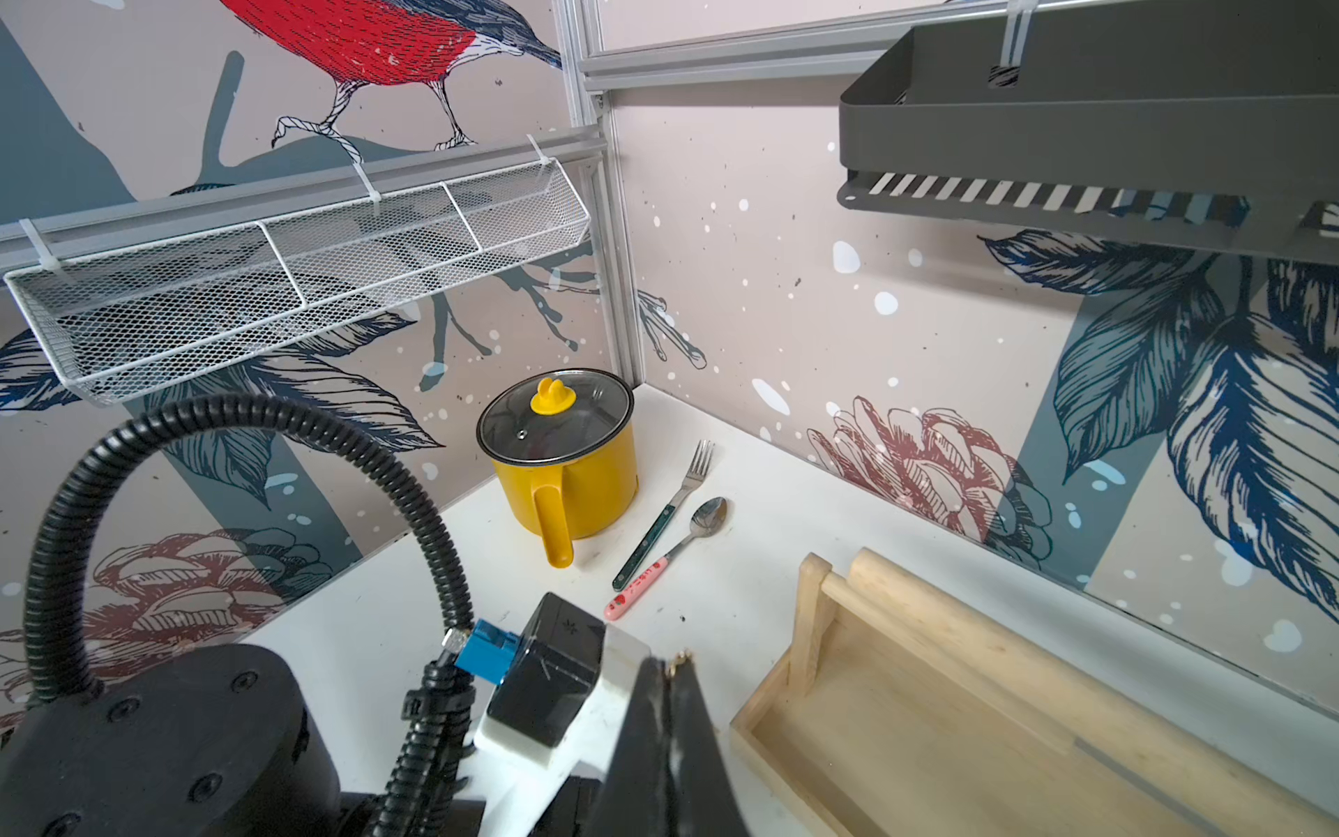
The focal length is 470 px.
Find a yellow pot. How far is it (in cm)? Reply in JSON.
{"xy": [555, 428], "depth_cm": 48.8}
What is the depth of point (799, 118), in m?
0.468
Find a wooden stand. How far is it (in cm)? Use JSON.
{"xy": [918, 725], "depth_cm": 36.3}
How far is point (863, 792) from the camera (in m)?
0.334
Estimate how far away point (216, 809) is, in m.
0.117
